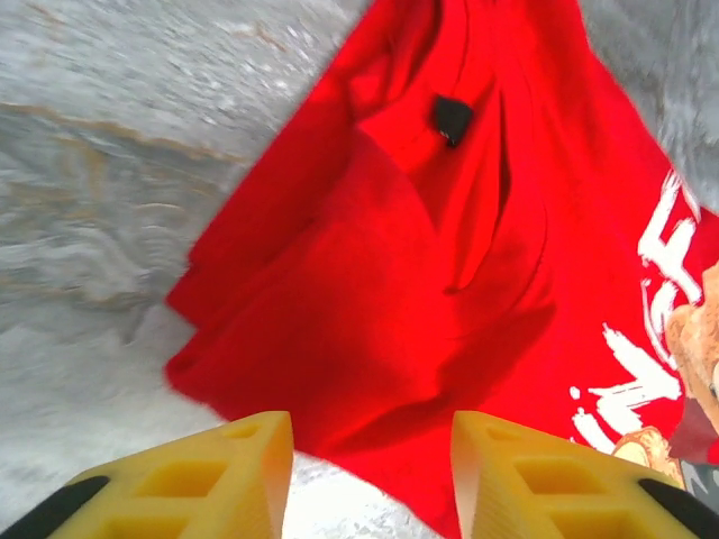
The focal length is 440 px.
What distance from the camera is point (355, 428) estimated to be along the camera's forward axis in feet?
0.451

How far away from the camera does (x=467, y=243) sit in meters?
0.164

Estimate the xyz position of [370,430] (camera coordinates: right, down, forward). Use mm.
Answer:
(2, 51, 140)

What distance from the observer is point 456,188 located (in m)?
0.160

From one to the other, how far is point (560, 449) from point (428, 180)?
0.111 metres

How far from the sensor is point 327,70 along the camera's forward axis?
0.171 metres

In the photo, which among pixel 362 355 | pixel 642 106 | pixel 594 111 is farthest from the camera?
pixel 642 106

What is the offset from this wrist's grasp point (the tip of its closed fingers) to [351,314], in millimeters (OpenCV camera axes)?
(-6, -21, 43)

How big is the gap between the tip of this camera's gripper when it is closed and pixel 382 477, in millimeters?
70

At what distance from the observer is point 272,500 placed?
79 mm

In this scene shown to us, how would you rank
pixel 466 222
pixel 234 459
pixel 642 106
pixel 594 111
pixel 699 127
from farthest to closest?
pixel 699 127, pixel 642 106, pixel 594 111, pixel 466 222, pixel 234 459

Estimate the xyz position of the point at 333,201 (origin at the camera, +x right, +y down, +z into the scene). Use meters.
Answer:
(-0.010, -0.022, 0.140)

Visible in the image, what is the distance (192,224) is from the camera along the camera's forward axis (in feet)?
0.482

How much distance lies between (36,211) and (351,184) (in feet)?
0.305

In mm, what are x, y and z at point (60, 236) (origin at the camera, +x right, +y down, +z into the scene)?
(-90, -10, 129)

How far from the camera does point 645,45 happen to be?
28.5cm

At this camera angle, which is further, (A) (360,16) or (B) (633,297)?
(B) (633,297)

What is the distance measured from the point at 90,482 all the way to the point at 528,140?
7.31 inches

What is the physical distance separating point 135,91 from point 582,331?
0.206 m

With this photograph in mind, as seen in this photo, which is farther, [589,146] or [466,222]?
[589,146]

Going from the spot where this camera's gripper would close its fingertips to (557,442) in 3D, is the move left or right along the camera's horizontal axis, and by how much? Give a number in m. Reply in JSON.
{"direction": "right", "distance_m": 0.031}

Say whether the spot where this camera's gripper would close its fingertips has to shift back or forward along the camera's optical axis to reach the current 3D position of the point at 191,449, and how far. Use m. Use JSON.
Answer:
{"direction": "back", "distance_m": 0.020}

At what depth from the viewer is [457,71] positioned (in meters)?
0.167

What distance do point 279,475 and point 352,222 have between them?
7.6 centimetres

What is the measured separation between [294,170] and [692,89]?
12.32 inches

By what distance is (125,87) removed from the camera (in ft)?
0.461
